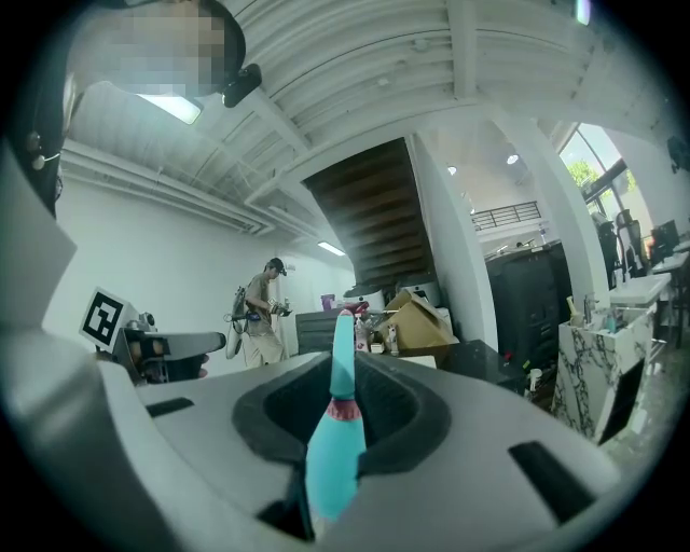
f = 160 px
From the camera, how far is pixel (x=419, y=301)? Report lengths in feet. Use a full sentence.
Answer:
The camera is separated from pixel (x=419, y=301) by 2.9 feet.
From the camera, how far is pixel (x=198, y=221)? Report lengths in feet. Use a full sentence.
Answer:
The camera is separated from pixel (x=198, y=221) by 5.8 feet.
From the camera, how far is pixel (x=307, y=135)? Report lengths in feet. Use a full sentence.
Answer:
The camera is separated from pixel (x=307, y=135) by 4.6 feet.
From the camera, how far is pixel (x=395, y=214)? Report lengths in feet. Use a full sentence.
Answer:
The camera is separated from pixel (x=395, y=214) by 6.9 feet.
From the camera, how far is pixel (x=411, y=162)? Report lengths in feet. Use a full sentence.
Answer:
The camera is separated from pixel (x=411, y=162) by 5.4 feet.
